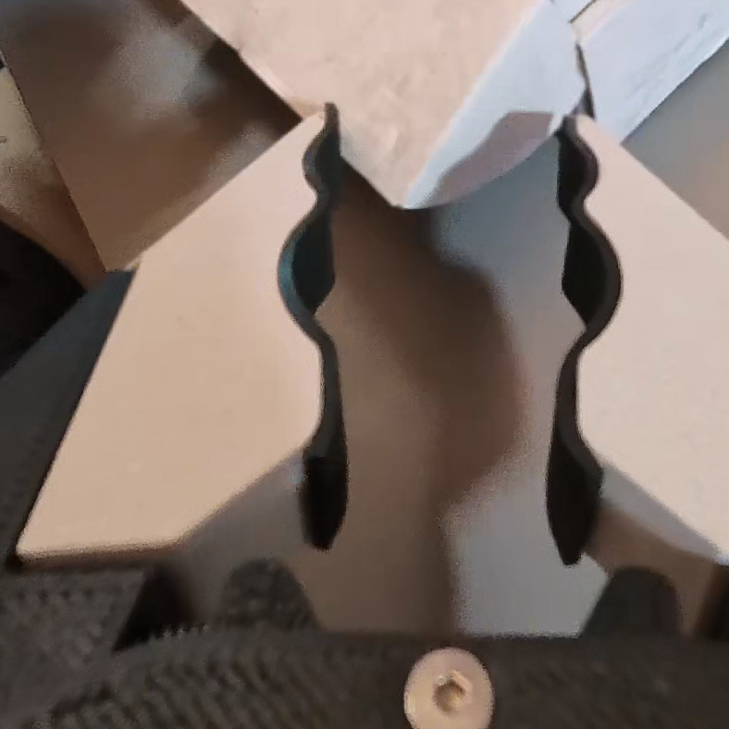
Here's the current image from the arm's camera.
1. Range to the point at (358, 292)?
20.0 centimeters
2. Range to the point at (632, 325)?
8.3 centimeters
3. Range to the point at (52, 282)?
32.1 centimeters
